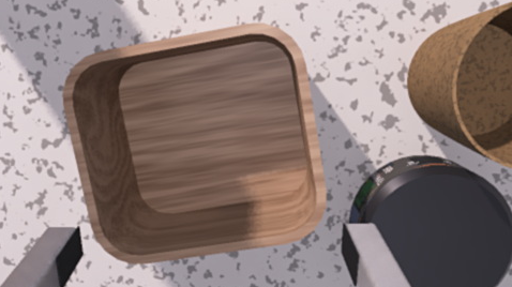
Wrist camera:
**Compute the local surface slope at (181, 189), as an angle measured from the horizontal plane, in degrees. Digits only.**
0

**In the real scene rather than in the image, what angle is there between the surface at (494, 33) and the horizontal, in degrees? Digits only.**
1

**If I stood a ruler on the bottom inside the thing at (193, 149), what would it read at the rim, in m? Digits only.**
0.061

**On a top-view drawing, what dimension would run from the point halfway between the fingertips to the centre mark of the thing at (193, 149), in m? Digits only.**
0.025

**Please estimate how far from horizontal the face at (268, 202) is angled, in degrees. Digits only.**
88

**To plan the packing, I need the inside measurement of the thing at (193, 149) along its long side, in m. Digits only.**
0.106

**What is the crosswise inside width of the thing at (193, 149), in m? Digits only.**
0.096

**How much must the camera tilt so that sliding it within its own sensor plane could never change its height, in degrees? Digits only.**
10

